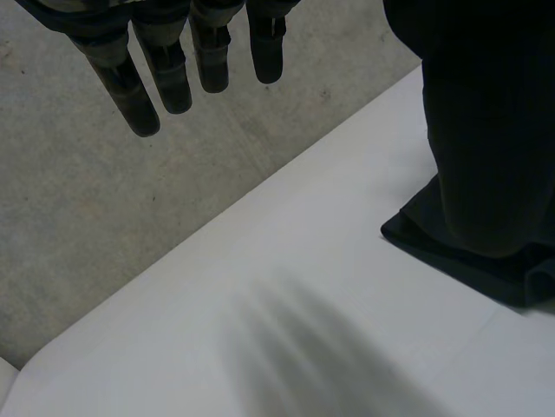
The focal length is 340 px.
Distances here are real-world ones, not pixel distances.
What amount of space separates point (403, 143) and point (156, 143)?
1.402ft

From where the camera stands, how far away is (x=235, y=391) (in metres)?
0.273

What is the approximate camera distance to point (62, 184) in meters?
0.574

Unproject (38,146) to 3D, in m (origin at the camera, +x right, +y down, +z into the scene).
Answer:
(-0.392, -0.106, 0.551)

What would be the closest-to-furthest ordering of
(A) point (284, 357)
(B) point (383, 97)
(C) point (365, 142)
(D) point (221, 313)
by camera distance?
(A) point (284, 357), (D) point (221, 313), (C) point (365, 142), (B) point (383, 97)

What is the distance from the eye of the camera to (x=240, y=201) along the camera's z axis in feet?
2.257

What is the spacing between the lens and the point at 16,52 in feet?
1.700

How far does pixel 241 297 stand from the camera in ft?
1.274

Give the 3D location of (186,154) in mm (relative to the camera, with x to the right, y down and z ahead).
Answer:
(-176, -109, 648)

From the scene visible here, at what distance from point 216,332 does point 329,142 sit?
0.461 meters

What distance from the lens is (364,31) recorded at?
759 millimetres

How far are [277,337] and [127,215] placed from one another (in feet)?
1.437

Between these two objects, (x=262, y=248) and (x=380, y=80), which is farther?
(x=380, y=80)

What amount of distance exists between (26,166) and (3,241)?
5.15 inches

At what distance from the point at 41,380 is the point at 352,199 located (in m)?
0.518

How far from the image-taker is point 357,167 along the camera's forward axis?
0.513 m

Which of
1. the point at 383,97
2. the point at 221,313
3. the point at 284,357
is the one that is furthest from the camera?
the point at 383,97

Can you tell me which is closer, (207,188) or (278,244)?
(278,244)

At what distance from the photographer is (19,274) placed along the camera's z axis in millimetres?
573

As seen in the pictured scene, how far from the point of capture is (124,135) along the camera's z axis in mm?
599

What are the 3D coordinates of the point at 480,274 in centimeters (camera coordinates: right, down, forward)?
(14.1, 4.4, 23.5)

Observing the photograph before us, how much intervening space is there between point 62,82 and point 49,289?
0.355 metres
